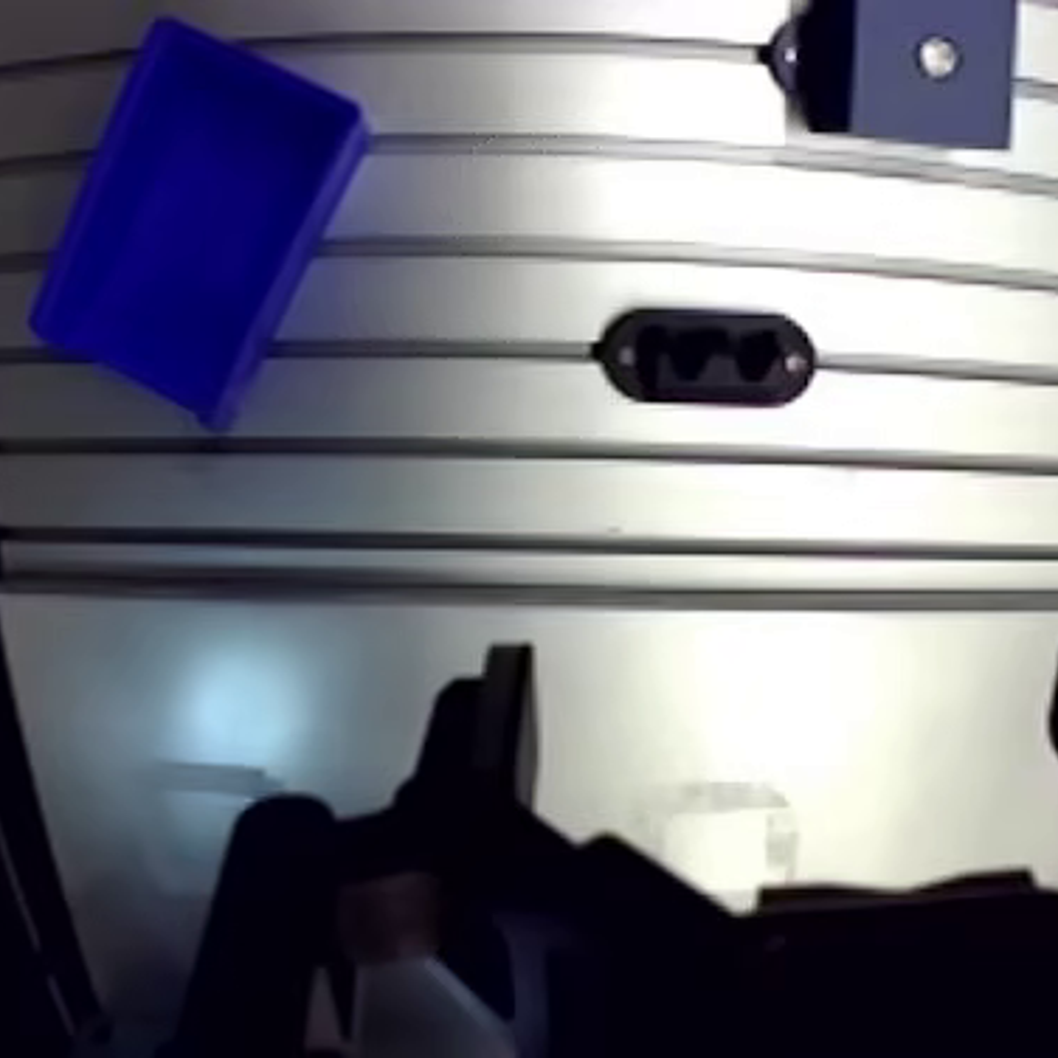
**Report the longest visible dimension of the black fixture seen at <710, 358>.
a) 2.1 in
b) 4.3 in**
b

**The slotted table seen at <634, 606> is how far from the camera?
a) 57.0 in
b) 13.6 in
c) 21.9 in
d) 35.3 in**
c

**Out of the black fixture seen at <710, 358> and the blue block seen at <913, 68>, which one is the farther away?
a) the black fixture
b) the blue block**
a

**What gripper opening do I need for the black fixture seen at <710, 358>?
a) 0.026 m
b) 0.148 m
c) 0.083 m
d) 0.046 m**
d

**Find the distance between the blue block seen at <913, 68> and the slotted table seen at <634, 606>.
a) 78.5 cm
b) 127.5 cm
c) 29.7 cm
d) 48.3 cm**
c

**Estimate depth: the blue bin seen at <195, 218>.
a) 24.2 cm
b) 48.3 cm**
b

